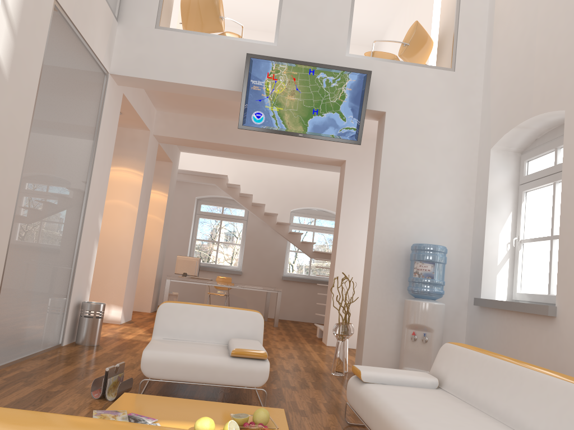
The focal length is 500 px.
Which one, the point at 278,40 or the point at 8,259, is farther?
the point at 278,40

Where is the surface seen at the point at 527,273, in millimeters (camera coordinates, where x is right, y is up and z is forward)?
(2559, -624, 5295)

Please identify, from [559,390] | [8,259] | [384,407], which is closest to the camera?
[559,390]

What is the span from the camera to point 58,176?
4.57 meters

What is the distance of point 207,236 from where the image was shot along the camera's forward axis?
45.4 ft

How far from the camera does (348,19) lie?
5823 mm

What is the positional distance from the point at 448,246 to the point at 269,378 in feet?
8.08

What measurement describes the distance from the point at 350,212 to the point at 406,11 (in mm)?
3227

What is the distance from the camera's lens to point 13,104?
3.58 m

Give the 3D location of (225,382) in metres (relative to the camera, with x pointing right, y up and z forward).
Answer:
(-0.44, -1.19, 3.54)

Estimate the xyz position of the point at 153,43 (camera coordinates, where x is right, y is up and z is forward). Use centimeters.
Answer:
(-151, 194, 562)

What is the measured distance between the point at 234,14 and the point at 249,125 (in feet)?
4.45

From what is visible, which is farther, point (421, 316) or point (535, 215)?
point (535, 215)

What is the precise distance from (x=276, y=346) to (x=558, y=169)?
14.0 feet

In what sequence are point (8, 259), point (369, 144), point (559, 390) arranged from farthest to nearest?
point (369, 144) → point (8, 259) → point (559, 390)

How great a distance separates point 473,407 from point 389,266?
9.00 feet

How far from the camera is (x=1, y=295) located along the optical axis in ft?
12.5

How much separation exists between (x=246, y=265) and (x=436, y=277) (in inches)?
281

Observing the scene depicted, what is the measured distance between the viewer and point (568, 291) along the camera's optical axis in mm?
3808

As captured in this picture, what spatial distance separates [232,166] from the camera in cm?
1201

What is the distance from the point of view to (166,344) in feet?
12.7

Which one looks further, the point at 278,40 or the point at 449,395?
the point at 278,40

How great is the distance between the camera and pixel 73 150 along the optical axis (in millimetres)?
4851
